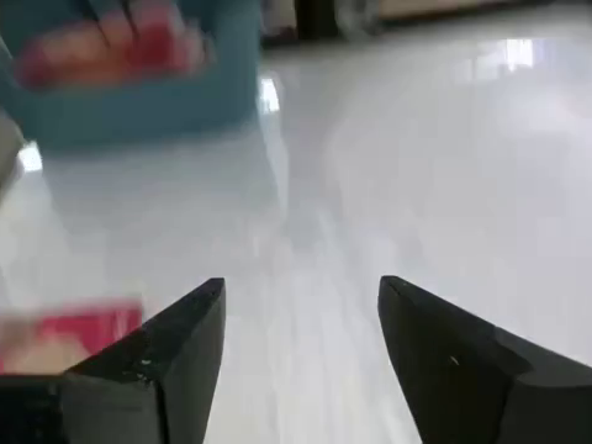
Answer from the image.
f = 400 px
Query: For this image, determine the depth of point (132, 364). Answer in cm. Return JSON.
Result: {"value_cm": 5.8}
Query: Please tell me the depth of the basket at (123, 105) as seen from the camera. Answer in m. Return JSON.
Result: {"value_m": 0.346}
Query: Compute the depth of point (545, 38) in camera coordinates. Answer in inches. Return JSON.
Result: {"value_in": 19.2}
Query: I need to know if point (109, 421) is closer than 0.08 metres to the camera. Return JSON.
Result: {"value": true}
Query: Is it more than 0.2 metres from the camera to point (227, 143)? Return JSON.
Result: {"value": true}
